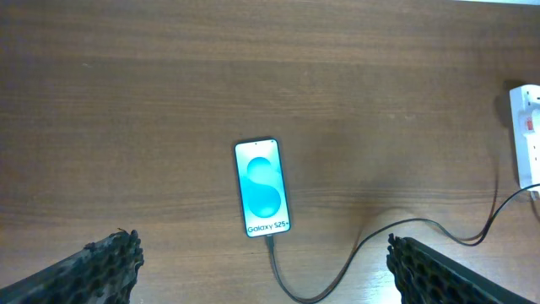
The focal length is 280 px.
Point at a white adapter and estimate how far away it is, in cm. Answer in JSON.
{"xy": [524, 94], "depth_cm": 53.7}
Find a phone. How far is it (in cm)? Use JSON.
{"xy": [263, 197], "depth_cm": 46.1}
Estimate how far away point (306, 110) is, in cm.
49.8
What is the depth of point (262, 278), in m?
0.454
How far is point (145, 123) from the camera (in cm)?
45.8
